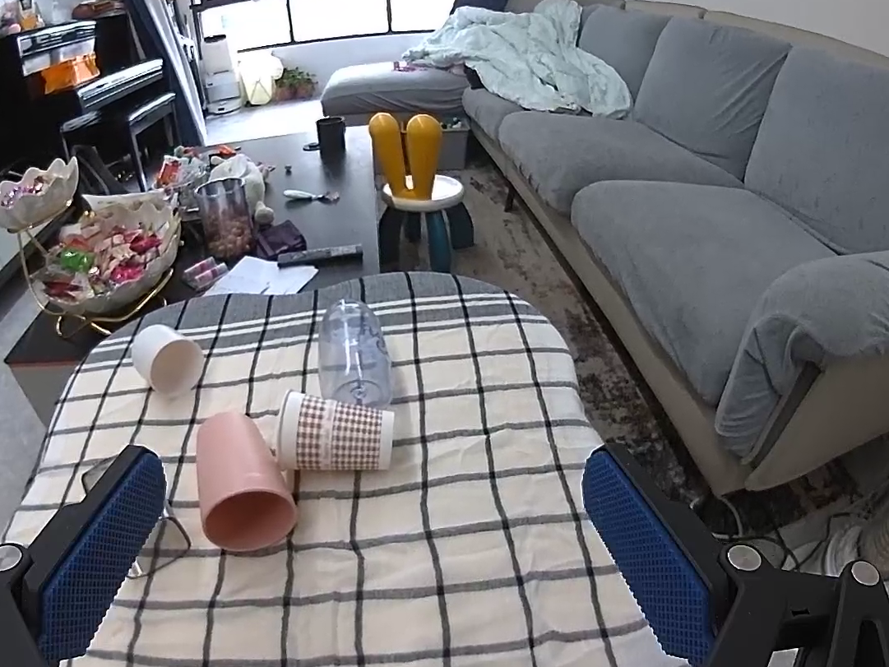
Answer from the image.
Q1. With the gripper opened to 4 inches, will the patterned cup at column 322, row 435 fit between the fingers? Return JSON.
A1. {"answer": true}

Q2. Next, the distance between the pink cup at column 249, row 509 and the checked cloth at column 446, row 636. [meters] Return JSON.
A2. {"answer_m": 0.183}

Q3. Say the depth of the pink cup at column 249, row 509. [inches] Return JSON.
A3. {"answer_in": 14.8}

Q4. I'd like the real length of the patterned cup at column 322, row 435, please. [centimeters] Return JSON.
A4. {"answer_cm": 9.3}

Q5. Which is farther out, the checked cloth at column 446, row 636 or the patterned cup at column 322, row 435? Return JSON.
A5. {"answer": "patterned cup"}

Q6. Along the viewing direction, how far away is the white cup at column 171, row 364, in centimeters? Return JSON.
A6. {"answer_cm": 50.1}

